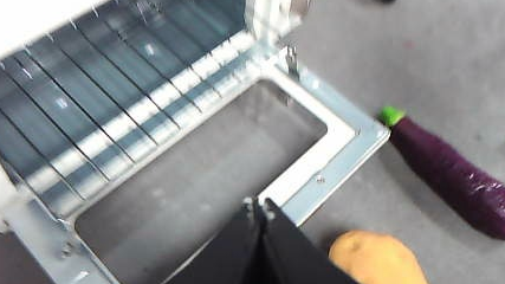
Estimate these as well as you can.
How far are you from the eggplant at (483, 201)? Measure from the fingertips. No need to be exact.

0.40 metres.

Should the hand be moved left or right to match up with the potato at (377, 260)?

Right.

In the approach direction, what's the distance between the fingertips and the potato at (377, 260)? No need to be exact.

0.24 metres.

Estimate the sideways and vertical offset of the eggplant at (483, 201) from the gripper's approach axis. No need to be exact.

0.19 metres right, 0.17 metres down.

